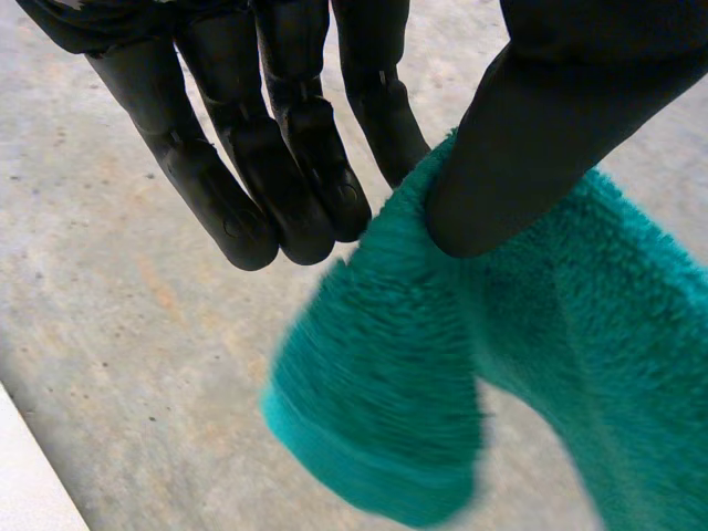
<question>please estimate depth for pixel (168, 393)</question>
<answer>54.9 cm</answer>
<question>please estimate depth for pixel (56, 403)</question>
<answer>54.0 cm</answer>
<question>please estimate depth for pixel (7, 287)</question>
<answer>55.9 cm</answer>
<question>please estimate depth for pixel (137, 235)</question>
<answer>57.9 cm</answer>
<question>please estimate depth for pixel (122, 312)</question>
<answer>56.2 cm</answer>
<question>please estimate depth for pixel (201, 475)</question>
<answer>53.4 cm</answer>
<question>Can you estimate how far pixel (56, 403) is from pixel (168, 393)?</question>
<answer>13.8 cm</answer>
